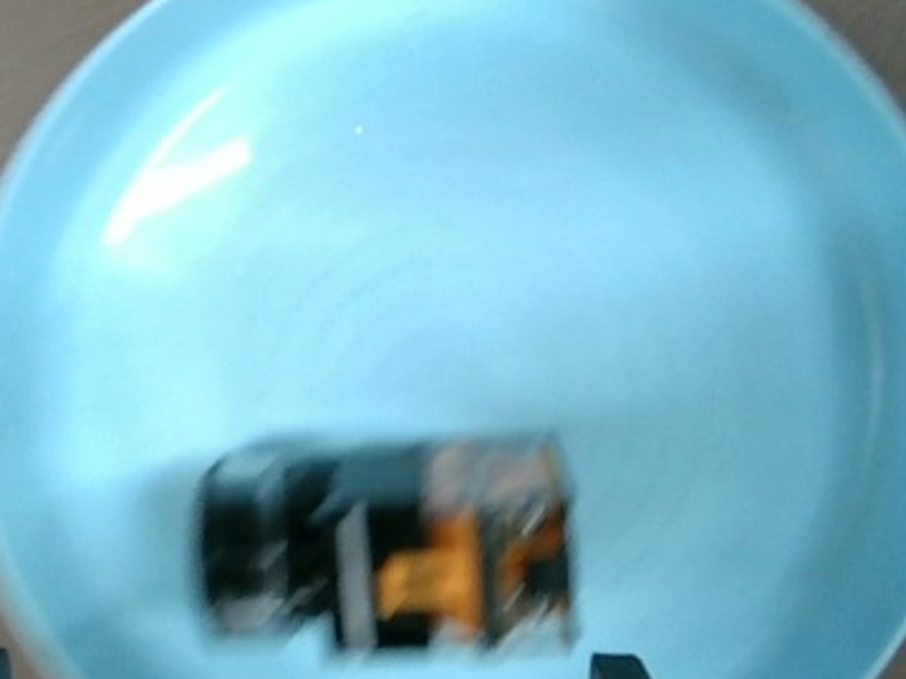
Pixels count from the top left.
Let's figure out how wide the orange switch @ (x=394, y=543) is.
Maybe 3.9 cm.
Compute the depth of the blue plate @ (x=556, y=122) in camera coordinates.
I'd say 18.1 cm.
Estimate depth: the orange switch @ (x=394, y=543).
16.7 cm or so.
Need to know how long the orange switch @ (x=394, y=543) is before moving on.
Around 6.6 cm long.
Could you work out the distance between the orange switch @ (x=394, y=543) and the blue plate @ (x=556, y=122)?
About 8.2 cm apart.
